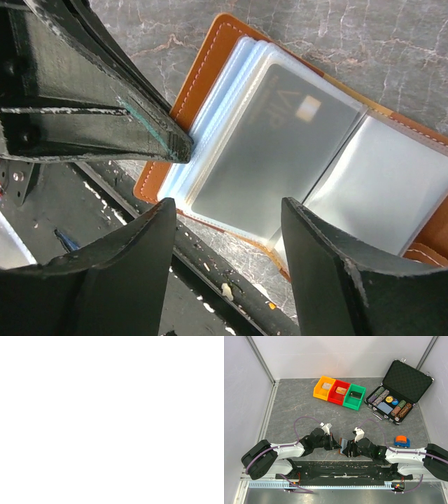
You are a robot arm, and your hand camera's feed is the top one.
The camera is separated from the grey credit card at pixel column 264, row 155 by 14.5cm.
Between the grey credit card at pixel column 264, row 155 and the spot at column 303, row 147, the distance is 1.8cm.
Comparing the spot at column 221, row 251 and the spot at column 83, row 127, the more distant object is the spot at column 221, row 251.
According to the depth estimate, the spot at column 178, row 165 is 15.2cm from the camera.
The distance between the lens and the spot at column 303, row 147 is 14.3cm.
